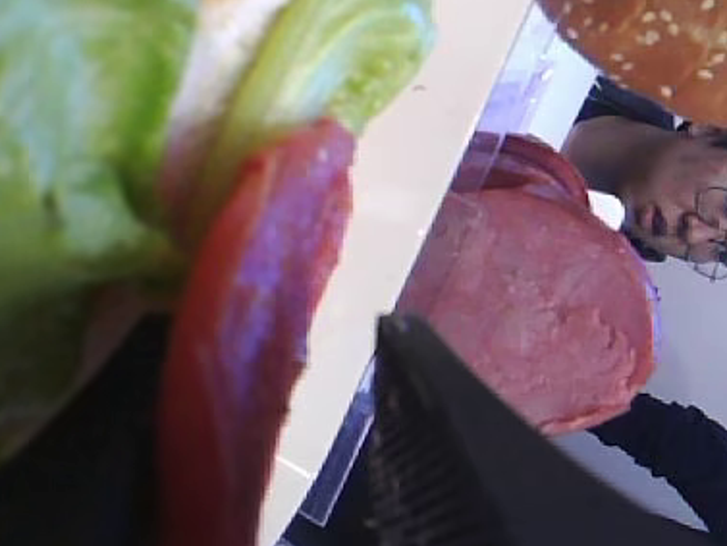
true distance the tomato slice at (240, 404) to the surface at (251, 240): 2 cm.
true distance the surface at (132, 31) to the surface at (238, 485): 5 cm.
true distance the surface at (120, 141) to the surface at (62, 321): 2 cm.
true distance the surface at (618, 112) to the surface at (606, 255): 112 cm.
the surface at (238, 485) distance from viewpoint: 10 cm.
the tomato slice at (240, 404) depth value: 10 cm.
